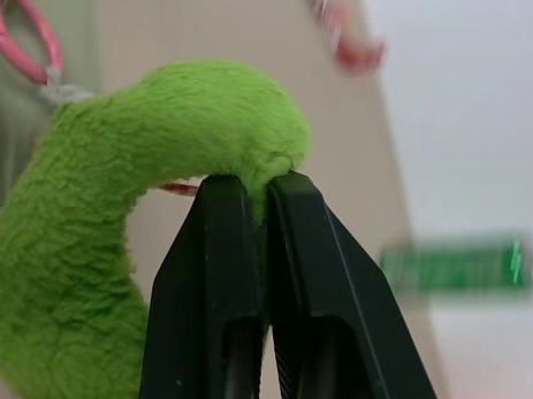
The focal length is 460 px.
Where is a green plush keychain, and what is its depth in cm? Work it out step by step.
Position in the image: (62, 306)
Edge pixels: (10, 386), (229, 63)
Apparent span = sqrt((229 - 10)^2 + (386 - 63)^2) = 390 px
True span ≈ 7.8 cm
Depth = focal length * true span / apparent span = 460 * 7.8 / 390 = 9.2 cm
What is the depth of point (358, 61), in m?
0.559
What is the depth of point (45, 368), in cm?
8.1
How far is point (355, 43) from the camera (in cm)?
54.8
